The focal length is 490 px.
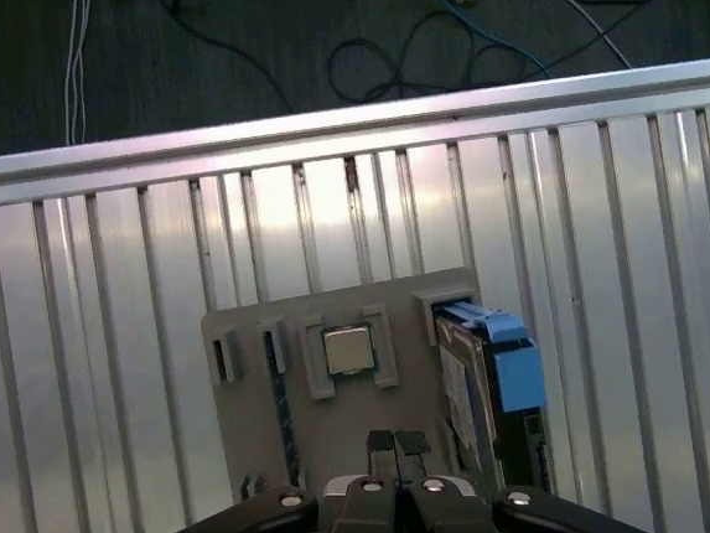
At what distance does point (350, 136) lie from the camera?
38.2cm

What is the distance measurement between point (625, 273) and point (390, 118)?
22.0 centimetres

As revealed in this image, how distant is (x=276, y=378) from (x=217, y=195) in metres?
0.145

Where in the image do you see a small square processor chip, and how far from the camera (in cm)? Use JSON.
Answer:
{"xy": [347, 351], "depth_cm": 35.4}

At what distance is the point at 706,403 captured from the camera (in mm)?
375

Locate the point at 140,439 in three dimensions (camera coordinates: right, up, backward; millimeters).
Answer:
(-163, -131, -374)

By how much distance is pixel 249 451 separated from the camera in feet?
1.201

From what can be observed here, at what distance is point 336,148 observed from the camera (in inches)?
14.75

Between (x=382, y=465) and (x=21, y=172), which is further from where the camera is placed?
(x=21, y=172)

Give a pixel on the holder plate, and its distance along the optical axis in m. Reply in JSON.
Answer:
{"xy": [253, 405], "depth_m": 0.366}

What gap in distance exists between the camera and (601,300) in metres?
0.376

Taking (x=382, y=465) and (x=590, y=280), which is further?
(x=590, y=280)

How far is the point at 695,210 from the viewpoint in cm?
37.6

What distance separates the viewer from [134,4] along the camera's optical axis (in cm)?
121.3

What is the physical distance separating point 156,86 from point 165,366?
1.042 metres

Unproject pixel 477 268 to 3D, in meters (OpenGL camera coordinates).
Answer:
(0.094, -0.001, -0.376)

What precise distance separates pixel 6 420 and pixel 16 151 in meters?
1.094

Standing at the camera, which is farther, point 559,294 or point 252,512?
point 559,294

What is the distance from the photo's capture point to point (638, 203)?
1.238 ft
